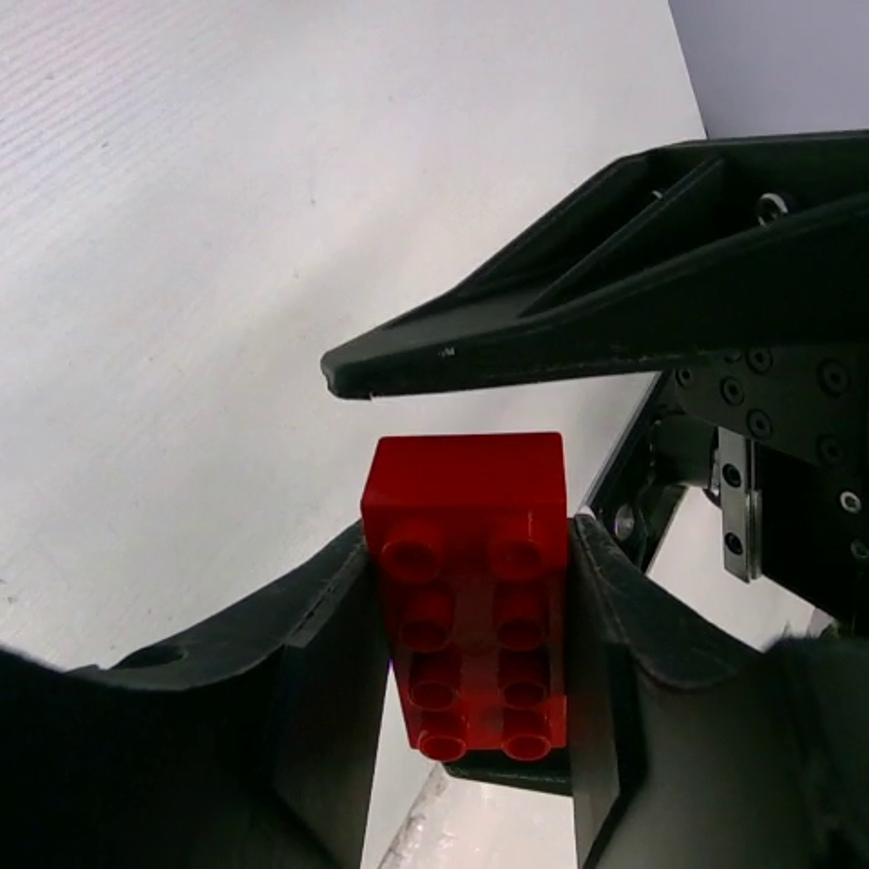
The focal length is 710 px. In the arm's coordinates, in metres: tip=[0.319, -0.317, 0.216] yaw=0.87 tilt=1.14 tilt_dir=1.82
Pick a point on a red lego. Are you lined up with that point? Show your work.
Red lego: at (466, 533)
Going straight down, the gripper lands at: (102, 472)
Gap right in the image ≈ -0.032 m (measured parallel to the ground, though from here the point appears right of the landing spot)
Gap up in the image ≈ 0.006 m (measured parallel to the ground, though from here the point appears below the landing spot)
Image right, in the arm's axes = (cos(yaw), sin(yaw)) = (cos(0.87), sin(0.87)) = (0.645, 0.764)
Image up, in the arm's axes = (-sin(yaw), cos(yaw)) = (-0.764, 0.645)
Move = gap right × image right + gap up × image up = -0.032 × (0.645, 0.764) + 0.006 × (-0.764, 0.645) = (-0.025, -0.021) m
Target = tip + move = (0.319, -0.317) + (-0.025, -0.021) = (0.294, -0.338) m
Length of the move = √((-0.025)² + (-0.021)²) = 0.033 m
Lined up (within 0.02 m)? 0.033 ≥ 0.02, so no
